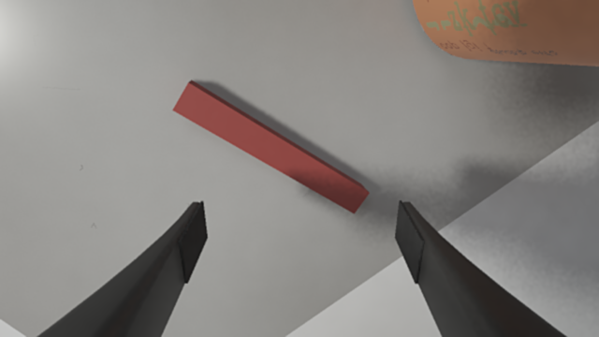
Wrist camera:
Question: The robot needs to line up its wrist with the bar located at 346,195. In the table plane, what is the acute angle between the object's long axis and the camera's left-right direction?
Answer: approximately 34°

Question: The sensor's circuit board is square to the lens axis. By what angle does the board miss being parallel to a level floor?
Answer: approximately 22°

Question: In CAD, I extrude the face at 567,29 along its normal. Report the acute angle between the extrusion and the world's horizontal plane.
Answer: approximately 0°

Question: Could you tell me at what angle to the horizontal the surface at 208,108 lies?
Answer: approximately 0°

